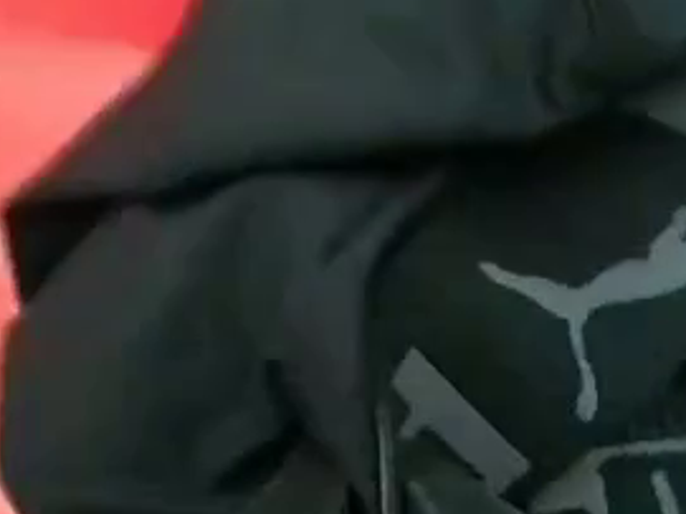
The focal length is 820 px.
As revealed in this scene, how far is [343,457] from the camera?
0.09 meters

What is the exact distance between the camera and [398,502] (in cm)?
8.7

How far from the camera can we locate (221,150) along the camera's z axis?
114 mm

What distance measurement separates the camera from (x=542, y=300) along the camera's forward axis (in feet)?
0.38

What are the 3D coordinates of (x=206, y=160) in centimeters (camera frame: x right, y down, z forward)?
(-1.9, -1.3, 11.4)

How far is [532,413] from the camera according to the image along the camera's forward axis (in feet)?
0.37

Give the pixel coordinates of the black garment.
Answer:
(537, 203)

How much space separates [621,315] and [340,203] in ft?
0.14

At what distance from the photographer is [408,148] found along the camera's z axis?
11.6 cm

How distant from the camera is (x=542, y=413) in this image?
112mm

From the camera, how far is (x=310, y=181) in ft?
0.37

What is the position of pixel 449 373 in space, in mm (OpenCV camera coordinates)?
(14, 16, 111)
